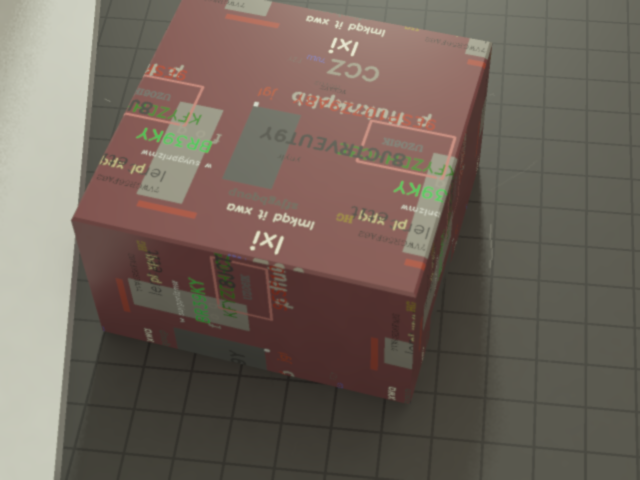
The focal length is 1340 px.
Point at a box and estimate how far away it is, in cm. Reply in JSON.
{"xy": [288, 192], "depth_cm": 36.0}
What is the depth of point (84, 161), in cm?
43.8
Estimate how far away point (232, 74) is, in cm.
38.7
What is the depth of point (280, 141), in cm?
37.1
